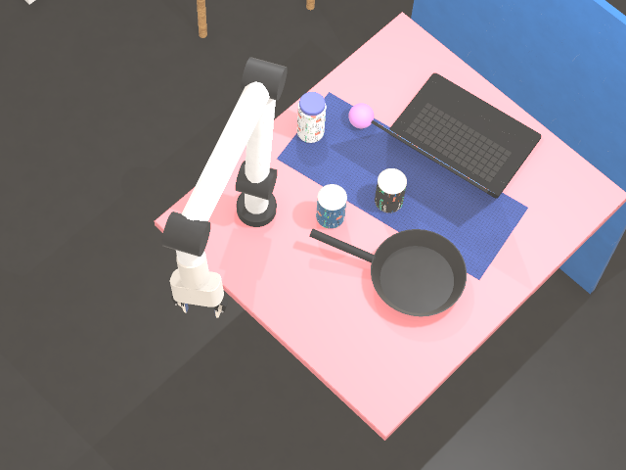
The distance from the jar located at (x=311, y=117) to the ball located at (x=361, y=116) is 0.16 m.
The can located at (x=331, y=206) measures 0.07 m across.
The can located at (x=331, y=206) sits 3.45 m from the camera.
